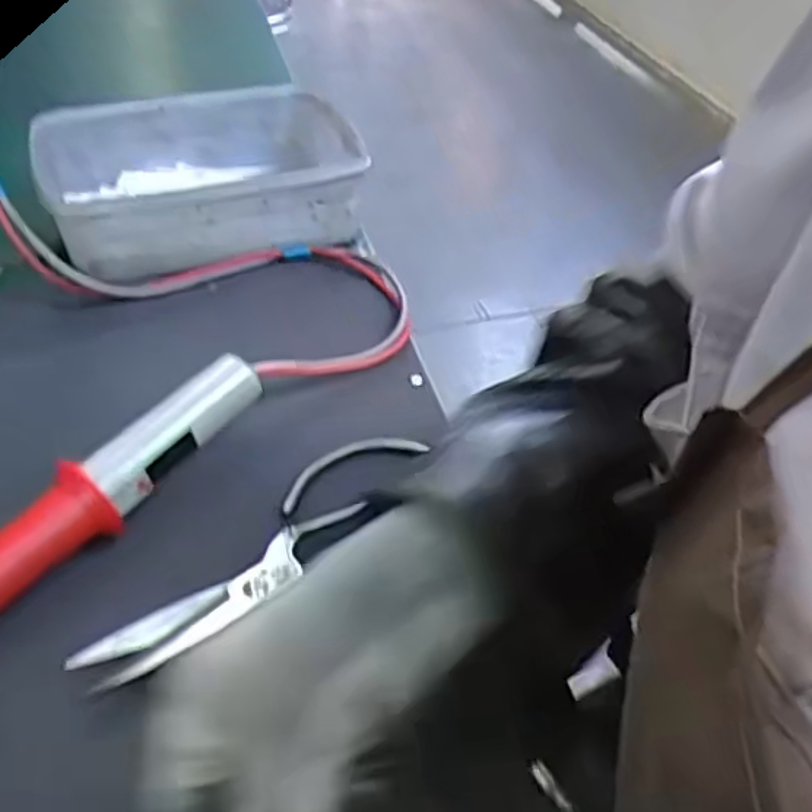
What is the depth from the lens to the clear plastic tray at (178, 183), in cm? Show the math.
Opposite edges: (38, 198), (369, 157)
Physical size parallel to the image plane ≈ 24.9 cm
Apparent size = √((369 − 38)² + (198 − 157)²) = 334 px
Focal length ≈ 830 px
Depth = focal length × physical size ÷ apparent size = 830 × 24.9 ÷ 334 = 61.9 cm
